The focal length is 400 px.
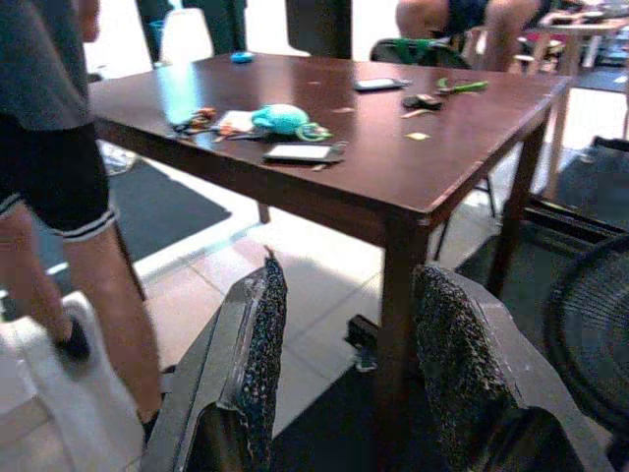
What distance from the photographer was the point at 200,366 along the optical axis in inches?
2.77

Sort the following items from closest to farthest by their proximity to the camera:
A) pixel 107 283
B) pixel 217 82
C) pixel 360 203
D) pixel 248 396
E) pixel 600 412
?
pixel 248 396
pixel 360 203
pixel 600 412
pixel 107 283
pixel 217 82

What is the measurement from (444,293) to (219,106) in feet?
2.420

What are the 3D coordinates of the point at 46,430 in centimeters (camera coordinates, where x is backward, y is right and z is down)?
(-92.2, -62.3, 46.3)

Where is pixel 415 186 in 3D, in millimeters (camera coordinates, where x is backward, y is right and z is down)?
(-431, 107, -47)

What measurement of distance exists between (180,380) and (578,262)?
2.154ft

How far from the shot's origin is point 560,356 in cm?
60.3

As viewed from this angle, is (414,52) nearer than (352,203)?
No

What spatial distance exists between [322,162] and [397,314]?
0.208 meters

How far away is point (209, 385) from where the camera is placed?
6.7cm

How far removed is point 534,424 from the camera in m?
0.064

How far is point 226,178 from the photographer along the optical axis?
1.878 feet

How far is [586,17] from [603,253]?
108.4 centimetres

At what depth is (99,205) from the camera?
69.5cm

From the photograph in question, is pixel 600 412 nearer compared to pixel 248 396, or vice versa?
pixel 248 396

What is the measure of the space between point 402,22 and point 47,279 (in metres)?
1.238

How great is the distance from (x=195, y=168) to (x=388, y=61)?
2.566 feet

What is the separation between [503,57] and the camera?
1.155m

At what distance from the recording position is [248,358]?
7.0 cm

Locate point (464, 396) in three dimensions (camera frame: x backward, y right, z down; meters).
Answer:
(-0.074, 0.028, 0.031)

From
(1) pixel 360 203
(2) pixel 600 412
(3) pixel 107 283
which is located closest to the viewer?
(1) pixel 360 203

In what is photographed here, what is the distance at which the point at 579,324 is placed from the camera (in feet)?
1.923

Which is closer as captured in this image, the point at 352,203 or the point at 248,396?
the point at 248,396
